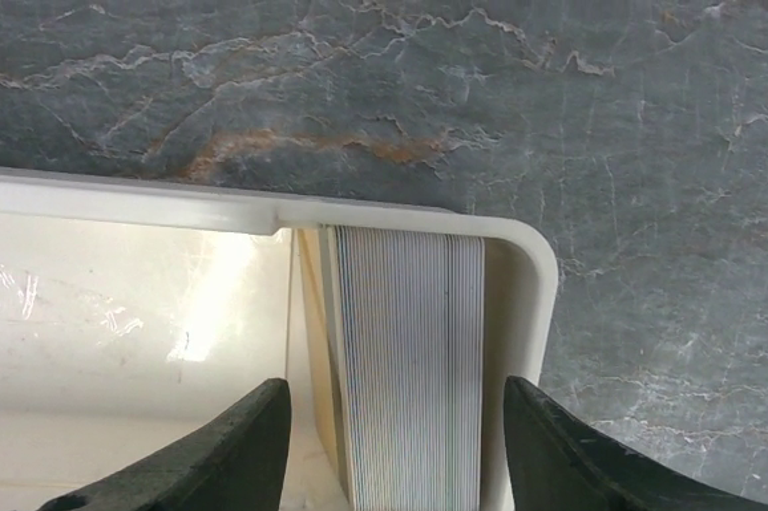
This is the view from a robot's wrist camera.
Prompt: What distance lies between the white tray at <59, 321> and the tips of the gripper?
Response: The white tray at <59, 321> is located 12.2cm from the end effector's fingertips.

